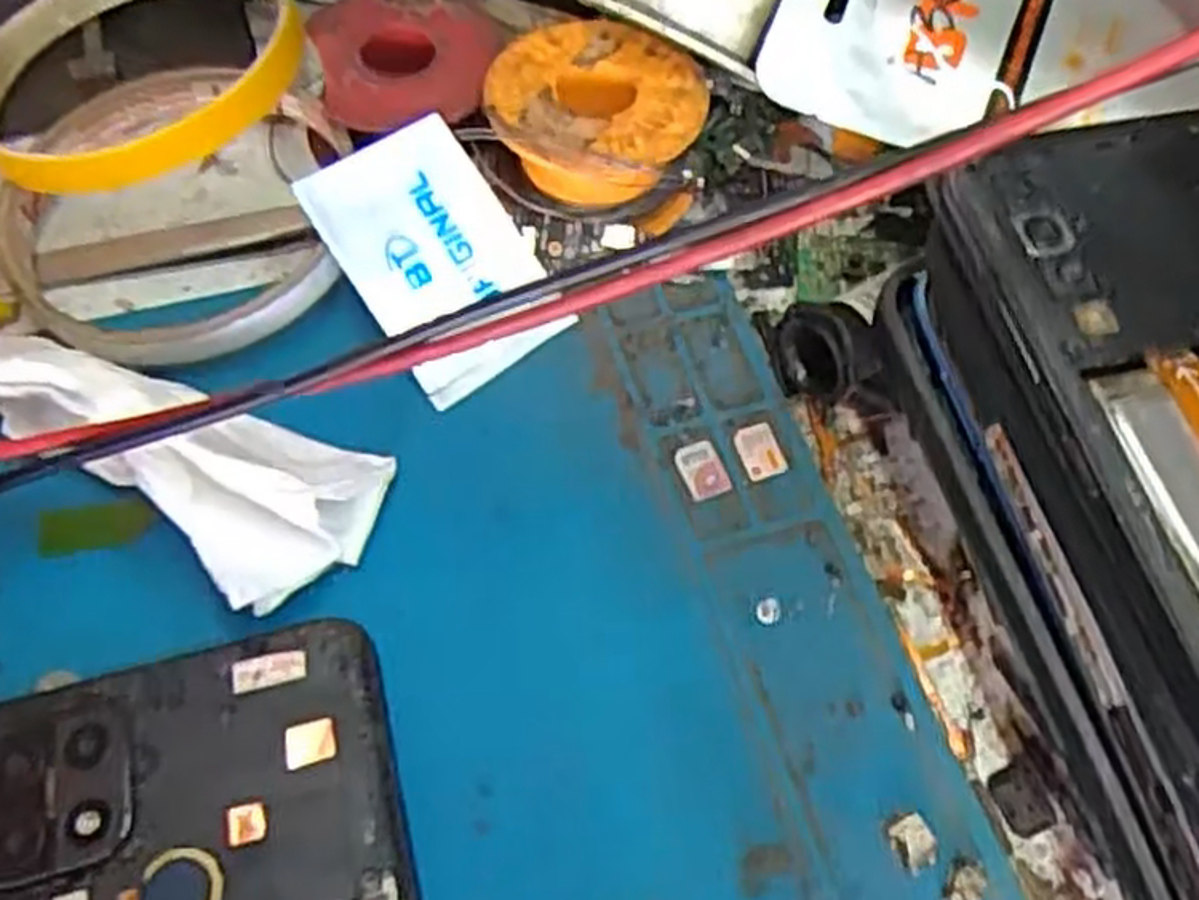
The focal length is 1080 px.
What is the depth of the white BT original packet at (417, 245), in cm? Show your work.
Endpoints: (363, 148), (510, 368)
Real size ≈ 6.2 cm
Apparent size = √((510 − 363)² + (368 − 148)²) = 265 px
Distance from the camera = focal length × real size / apparent size = 1080 × 6.2 / 265 = 25.3 cm
